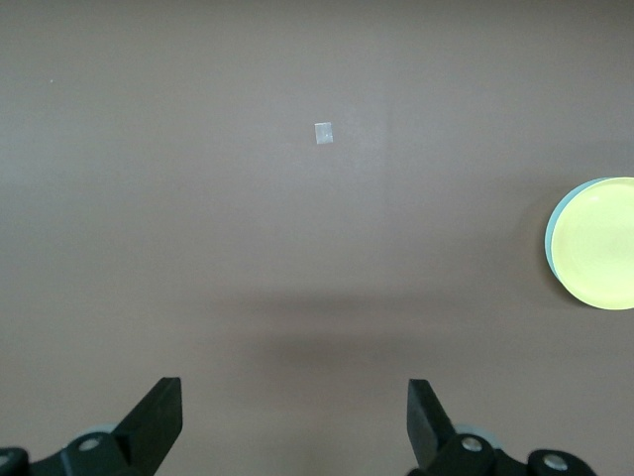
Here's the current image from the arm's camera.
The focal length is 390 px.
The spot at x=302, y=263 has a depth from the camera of 0.578 metres.
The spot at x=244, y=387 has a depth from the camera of 0.605 metres.
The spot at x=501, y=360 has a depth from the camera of 0.581 metres.
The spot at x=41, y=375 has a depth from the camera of 0.619 metres.
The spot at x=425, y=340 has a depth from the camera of 0.583 metres.
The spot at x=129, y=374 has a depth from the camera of 0.612 metres.
